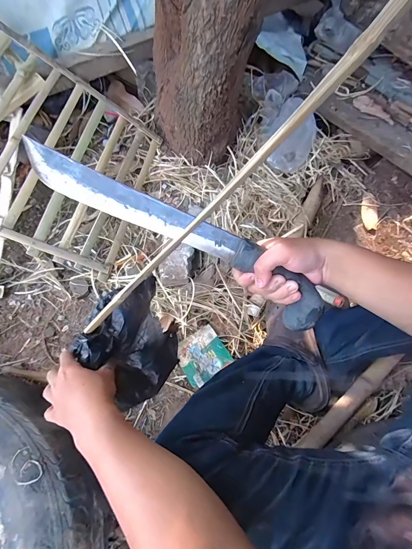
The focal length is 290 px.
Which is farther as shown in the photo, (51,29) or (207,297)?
(51,29)

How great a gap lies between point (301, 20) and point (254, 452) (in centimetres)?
137.4

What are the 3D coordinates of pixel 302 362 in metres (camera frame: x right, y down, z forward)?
(0.205, 0.188, 0.619)

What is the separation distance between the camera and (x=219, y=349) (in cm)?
71.0

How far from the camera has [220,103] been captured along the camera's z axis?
73.3 centimetres

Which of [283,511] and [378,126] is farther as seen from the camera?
[378,126]

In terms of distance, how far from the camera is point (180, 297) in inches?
29.18

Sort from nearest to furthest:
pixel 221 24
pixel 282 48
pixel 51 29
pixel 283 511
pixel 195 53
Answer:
1. pixel 283 511
2. pixel 221 24
3. pixel 195 53
4. pixel 51 29
5. pixel 282 48

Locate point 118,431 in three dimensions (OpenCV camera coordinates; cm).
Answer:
(-9.3, 16.6, 30.6)

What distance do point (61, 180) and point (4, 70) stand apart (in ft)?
2.827

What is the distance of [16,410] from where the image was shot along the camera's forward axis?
0.477 meters

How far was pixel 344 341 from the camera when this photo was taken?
629 millimetres

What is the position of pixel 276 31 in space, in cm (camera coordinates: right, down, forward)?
(24.6, -85.4, 101.5)

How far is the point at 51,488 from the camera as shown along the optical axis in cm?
42.7

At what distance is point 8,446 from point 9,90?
0.808 metres

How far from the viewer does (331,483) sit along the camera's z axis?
0.379 m

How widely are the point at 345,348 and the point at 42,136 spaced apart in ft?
3.573

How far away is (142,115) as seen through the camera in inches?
38.89

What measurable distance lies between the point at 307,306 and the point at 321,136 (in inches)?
33.75

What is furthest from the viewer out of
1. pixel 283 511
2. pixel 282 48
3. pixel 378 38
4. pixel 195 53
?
pixel 282 48

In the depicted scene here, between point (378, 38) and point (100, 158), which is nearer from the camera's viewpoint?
point (378, 38)

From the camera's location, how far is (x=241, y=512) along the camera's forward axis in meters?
0.332

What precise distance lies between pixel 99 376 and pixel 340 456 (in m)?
0.370
